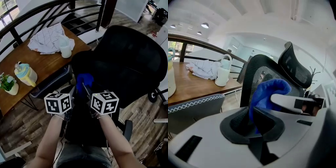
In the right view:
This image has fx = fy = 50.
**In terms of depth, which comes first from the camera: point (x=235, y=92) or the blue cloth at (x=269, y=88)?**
the blue cloth at (x=269, y=88)

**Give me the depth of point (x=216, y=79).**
approximately 29 cm

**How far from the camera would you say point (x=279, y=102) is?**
approximately 10 cm

